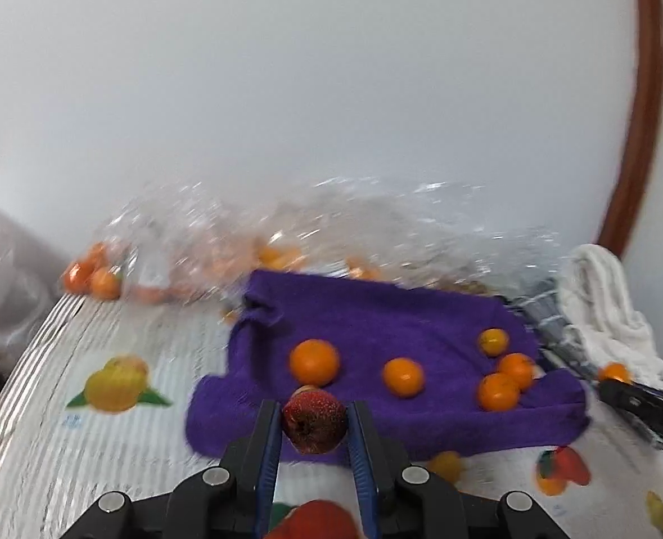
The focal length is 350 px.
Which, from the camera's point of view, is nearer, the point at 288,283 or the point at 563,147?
the point at 288,283

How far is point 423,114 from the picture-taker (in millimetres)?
445

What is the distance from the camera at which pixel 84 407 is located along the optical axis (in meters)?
0.20

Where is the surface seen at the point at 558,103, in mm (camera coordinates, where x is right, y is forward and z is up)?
(397, 469, 310)

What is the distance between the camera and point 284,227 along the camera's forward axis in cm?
41.7

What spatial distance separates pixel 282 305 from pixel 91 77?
0.40 metres

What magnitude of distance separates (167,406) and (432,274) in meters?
0.34

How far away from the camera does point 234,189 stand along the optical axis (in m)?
0.44

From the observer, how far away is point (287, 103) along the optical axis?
0.41 meters

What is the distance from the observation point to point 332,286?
0.39m

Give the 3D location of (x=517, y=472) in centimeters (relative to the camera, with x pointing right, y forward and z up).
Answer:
(15.7, 22.0, -15.9)

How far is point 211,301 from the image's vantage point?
35.9cm

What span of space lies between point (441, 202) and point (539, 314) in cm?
21.3

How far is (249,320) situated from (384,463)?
0.22 meters

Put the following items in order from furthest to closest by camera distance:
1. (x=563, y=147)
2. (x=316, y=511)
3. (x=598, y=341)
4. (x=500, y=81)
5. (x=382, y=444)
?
(x=563, y=147) > (x=500, y=81) > (x=598, y=341) > (x=316, y=511) > (x=382, y=444)

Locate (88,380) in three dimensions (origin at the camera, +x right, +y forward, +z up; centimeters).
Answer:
(-19.8, 22.1, -8.3)

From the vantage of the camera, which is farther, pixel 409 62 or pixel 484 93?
pixel 484 93

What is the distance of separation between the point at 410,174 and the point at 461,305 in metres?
0.20

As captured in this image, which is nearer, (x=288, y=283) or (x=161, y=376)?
(x=161, y=376)

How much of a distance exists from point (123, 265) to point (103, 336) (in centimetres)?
8.0

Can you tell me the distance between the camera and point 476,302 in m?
0.42

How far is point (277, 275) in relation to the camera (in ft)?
1.23

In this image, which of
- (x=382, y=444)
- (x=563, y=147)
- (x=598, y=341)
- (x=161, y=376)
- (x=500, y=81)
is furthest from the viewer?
(x=563, y=147)
